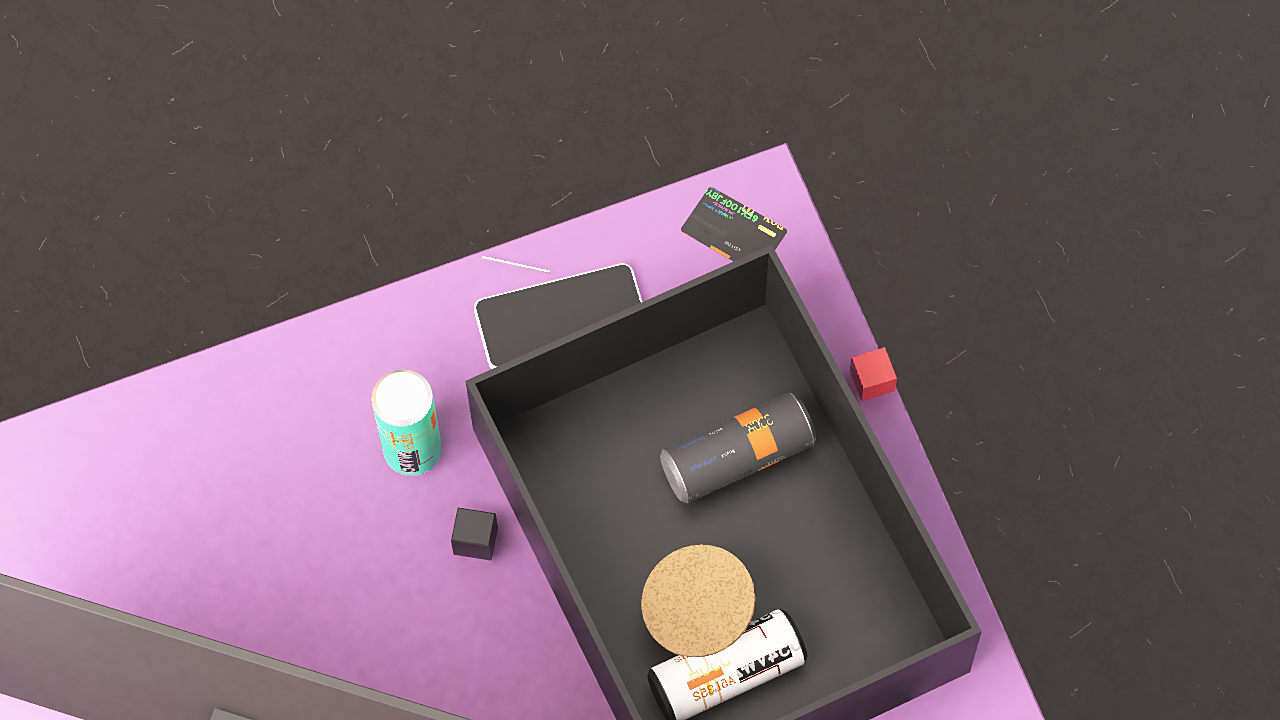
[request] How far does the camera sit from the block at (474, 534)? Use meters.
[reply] ~2.96 m
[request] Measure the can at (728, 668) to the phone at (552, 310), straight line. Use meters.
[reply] ~0.39 m
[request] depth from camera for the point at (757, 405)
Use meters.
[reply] ~3.05 m
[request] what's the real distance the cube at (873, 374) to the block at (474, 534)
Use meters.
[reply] ~0.39 m
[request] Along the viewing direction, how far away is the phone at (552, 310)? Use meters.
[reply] ~3.08 m
